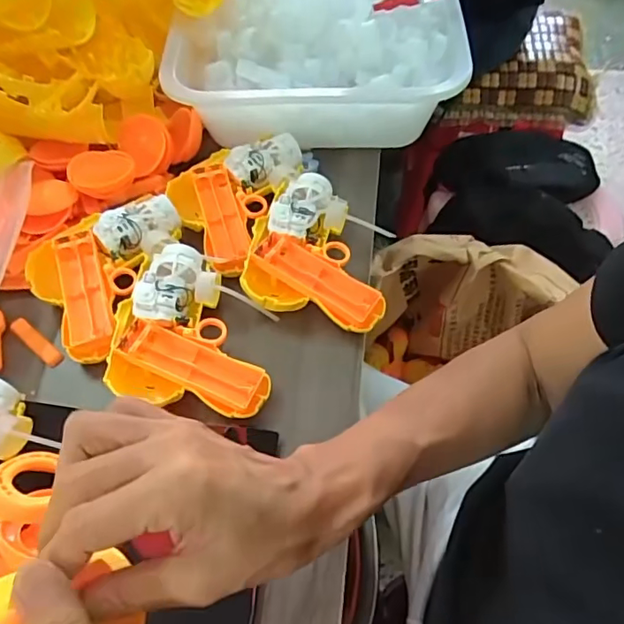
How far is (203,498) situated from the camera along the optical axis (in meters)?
0.213

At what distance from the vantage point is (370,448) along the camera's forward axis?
283 millimetres

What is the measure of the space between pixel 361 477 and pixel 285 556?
0.056 metres

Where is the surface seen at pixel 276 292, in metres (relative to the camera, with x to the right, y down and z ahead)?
(-0.031, -0.016, 0.464)

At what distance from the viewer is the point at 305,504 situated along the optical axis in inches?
9.65

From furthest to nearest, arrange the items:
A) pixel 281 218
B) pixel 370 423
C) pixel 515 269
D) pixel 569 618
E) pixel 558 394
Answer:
pixel 515 269 → pixel 281 218 → pixel 558 394 → pixel 370 423 → pixel 569 618

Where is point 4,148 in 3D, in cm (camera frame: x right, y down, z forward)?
(-28.9, -15.4, 50.5)

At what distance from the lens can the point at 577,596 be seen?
0.700 feet

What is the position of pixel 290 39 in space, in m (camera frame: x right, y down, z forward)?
(-0.023, -0.287, 0.567)

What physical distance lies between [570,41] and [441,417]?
108.5 cm

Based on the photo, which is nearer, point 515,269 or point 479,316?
point 515,269

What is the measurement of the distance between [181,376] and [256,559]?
20.5 cm

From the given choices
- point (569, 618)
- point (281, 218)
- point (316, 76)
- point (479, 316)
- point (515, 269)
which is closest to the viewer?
point (569, 618)

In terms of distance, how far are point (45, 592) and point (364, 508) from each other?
0.139m

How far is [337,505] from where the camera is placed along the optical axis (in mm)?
256

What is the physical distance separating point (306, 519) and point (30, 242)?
0.389m

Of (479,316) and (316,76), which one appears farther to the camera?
(479,316)

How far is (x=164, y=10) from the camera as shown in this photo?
1.785 feet

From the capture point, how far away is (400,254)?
69.9cm

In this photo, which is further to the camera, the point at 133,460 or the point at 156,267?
the point at 156,267

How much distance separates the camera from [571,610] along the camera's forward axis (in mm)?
216

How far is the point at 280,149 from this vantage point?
511 mm

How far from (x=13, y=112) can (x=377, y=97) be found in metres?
0.337
